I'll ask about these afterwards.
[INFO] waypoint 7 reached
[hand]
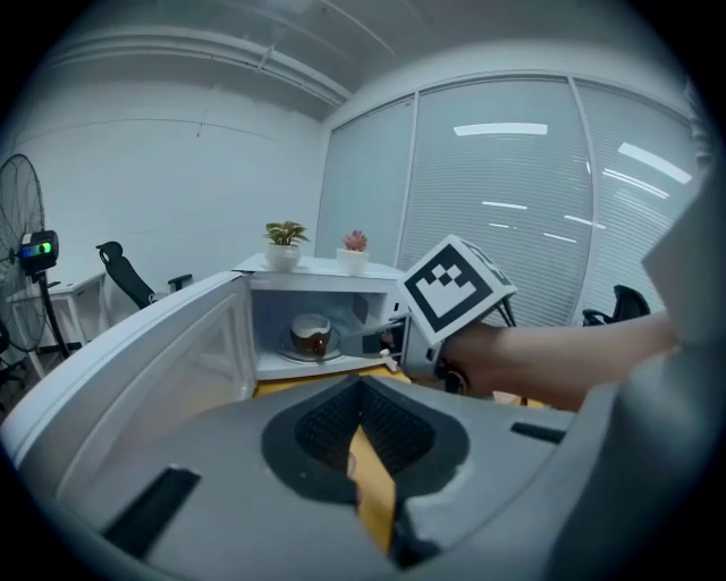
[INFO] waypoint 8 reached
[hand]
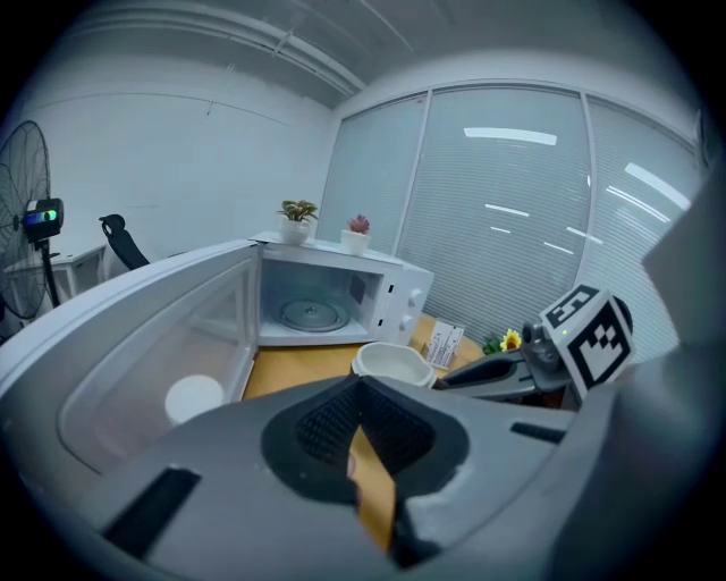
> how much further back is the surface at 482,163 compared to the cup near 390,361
21.3 inches farther.
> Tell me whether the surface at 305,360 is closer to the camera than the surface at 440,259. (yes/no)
Yes
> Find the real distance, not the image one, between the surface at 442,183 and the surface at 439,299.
Straight line: 30.0 inches.
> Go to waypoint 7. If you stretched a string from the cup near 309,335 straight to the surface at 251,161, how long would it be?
79.1 inches
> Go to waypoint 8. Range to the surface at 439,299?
Looks like 40.8 inches.
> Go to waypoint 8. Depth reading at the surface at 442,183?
The depth is 37.3 inches.
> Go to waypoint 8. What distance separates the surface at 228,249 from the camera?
About 6.9 inches from the camera.
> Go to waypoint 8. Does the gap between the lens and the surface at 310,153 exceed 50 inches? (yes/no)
Yes
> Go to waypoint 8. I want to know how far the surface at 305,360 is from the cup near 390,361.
10.0 inches or so.
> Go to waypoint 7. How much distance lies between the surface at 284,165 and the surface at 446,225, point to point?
Estimated: 70.5 inches.
